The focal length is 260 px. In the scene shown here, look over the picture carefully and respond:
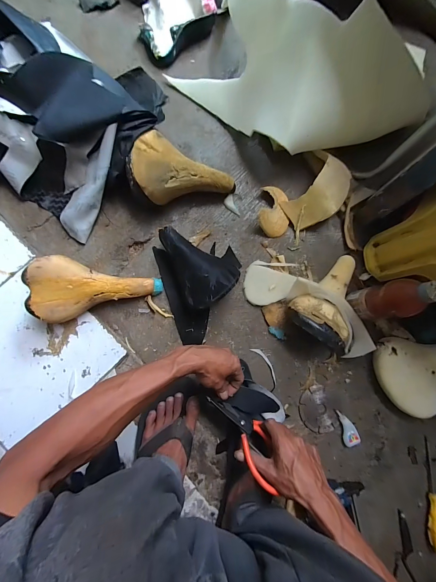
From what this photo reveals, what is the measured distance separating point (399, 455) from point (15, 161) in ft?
3.50

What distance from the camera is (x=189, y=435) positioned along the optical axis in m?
0.52

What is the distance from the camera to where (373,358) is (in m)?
0.60

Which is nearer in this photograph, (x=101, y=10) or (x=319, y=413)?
(x=319, y=413)

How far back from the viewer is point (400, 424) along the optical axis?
59.1 centimetres

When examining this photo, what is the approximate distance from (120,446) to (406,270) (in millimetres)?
702

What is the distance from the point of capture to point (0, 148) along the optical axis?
55.1cm

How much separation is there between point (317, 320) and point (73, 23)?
95.6cm

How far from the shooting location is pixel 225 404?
50.6 centimetres

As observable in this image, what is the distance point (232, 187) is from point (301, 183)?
0.18 metres

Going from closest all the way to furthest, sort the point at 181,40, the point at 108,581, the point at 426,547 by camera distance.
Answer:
1. the point at 108,581
2. the point at 426,547
3. the point at 181,40

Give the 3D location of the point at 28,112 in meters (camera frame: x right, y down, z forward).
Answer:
(-0.391, -0.368, 0.536)

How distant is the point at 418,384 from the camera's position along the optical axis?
0.56 metres

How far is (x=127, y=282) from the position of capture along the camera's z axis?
0.56 meters

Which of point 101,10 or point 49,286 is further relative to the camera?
point 101,10

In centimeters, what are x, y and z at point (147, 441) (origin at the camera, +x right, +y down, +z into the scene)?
(-14.0, 29.8, 51.6)

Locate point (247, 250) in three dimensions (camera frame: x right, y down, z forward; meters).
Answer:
(0.072, -0.098, 0.625)

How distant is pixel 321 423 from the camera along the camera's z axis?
0.58 metres

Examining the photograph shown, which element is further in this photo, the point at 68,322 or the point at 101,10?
the point at 101,10

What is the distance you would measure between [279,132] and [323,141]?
0.10 meters

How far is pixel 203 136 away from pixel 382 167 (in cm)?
42.5

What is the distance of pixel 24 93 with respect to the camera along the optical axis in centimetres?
52.1

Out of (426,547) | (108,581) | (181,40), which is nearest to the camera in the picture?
(108,581)
